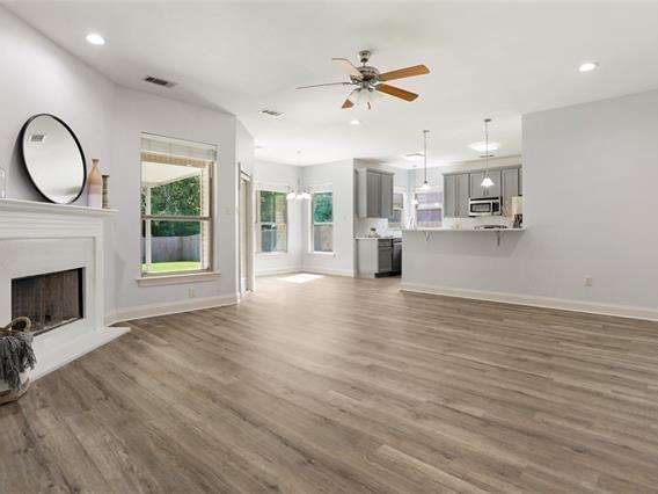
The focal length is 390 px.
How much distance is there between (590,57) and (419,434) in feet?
13.0

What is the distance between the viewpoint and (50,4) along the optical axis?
2.99 m

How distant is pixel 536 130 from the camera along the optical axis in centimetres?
557

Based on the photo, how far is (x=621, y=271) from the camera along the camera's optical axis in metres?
4.92

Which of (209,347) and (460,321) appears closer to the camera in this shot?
(209,347)

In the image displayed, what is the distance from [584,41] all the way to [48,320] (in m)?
5.42

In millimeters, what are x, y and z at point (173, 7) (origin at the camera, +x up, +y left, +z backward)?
(1842, 1200, -3019)

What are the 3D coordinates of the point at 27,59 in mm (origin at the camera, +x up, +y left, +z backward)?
(1564, 2523, -3289)

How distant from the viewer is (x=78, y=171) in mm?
3935

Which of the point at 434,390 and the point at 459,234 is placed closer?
the point at 434,390

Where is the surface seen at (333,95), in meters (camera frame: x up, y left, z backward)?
(1.88, -0.05, -4.86)

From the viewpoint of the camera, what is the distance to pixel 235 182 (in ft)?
19.4

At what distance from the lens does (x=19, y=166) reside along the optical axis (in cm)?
325

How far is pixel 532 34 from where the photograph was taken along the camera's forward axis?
3385 millimetres

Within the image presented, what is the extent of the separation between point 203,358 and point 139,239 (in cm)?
229

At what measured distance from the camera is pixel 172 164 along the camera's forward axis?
5317 millimetres

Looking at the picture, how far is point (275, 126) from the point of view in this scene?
21.0 feet

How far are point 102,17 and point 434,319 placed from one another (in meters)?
4.43

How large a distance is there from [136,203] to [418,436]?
430cm

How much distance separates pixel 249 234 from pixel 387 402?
16.8 ft

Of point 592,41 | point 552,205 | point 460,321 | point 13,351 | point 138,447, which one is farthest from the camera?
point 552,205

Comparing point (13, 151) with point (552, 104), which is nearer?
point (13, 151)

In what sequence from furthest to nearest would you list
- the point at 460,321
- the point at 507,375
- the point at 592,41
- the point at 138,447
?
1. the point at 460,321
2. the point at 592,41
3. the point at 507,375
4. the point at 138,447
